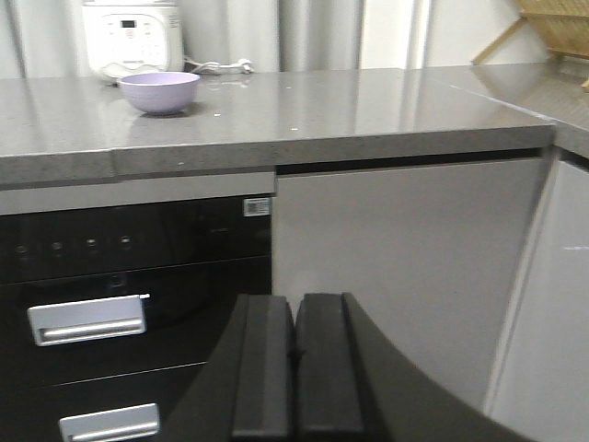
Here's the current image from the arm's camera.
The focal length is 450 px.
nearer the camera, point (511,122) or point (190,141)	point (190,141)
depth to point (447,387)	37 in
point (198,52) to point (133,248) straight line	27 in
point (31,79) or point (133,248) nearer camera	point (133,248)
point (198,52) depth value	47 in
